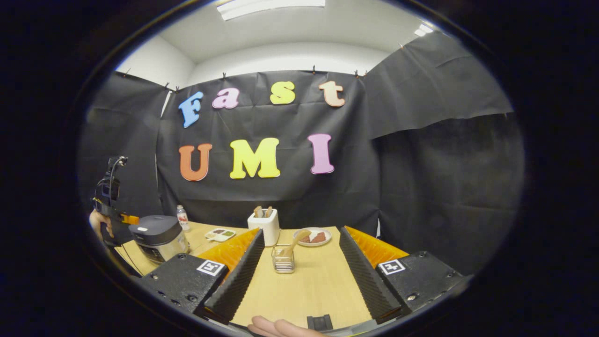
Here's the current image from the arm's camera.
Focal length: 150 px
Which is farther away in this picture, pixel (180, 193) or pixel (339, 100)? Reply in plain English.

Seen from the camera, of pixel (180, 193) and pixel (339, 100) the further one is pixel (339, 100).

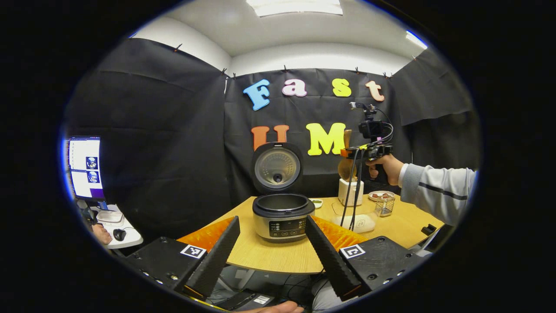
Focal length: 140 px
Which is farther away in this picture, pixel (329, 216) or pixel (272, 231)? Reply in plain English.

Seen from the camera, of pixel (329, 216) and pixel (272, 231) the further one is pixel (329, 216).

